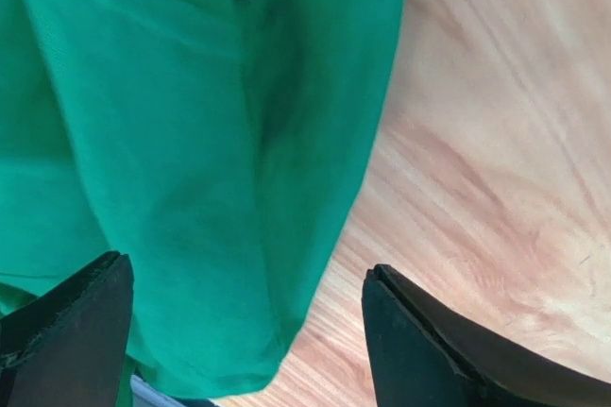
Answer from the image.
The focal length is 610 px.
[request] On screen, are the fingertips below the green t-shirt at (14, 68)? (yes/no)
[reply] Yes.
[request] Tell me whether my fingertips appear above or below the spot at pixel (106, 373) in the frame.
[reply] The fingertips appear above the spot at pixel (106, 373) in the frame.
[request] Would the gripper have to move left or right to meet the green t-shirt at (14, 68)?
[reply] From what I can see, left.
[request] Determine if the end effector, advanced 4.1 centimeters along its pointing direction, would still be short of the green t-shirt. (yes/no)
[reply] Yes
